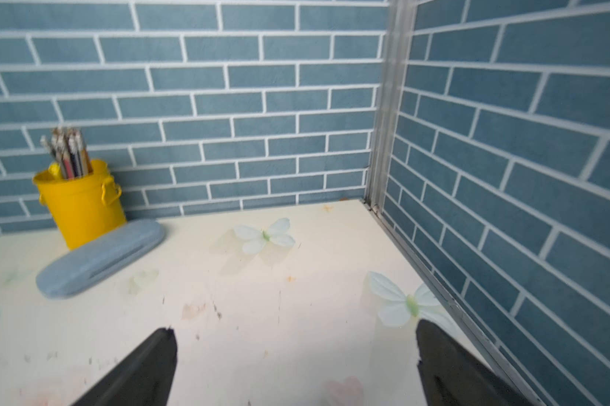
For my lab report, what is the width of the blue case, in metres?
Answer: Approximately 0.057 m.
